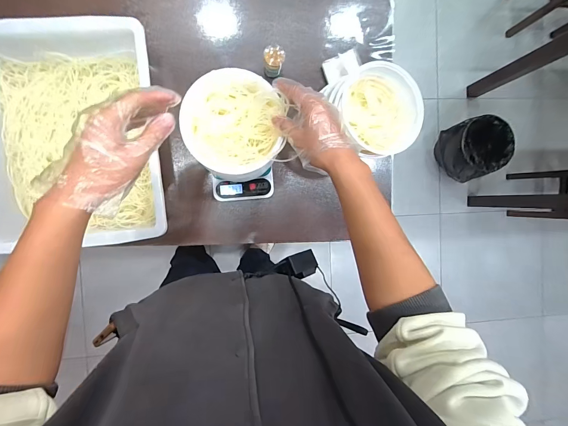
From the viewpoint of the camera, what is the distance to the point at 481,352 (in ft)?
1.07

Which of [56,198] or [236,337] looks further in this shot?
[236,337]

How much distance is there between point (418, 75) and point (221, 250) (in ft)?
4.43

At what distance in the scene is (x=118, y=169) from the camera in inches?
12.95

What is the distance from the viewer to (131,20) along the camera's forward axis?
597 mm

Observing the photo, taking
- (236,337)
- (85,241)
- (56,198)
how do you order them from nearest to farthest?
(56,198)
(236,337)
(85,241)

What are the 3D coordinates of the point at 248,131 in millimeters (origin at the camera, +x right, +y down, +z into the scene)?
(-60, -137, 513)

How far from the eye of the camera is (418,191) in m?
1.62

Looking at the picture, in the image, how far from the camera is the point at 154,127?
34.8 cm

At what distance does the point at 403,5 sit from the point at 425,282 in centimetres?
175.2

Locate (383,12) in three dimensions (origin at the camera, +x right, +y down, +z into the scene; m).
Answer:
(0.252, -0.511, 0.773)

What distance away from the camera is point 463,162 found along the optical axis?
4.302 ft

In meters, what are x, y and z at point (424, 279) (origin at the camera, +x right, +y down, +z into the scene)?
(0.164, 0.078, 0.354)

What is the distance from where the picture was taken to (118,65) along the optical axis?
0.67 m

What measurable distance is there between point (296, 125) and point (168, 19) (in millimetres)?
521

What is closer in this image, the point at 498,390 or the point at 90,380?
the point at 498,390

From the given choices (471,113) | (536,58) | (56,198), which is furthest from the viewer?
(471,113)

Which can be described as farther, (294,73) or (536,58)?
(536,58)

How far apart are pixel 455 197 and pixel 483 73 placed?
65.8 cm

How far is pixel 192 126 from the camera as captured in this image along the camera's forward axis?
1.637ft

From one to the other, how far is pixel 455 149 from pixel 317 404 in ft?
4.42

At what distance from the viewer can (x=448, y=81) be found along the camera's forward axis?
161.5 centimetres

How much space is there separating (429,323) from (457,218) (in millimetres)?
1402
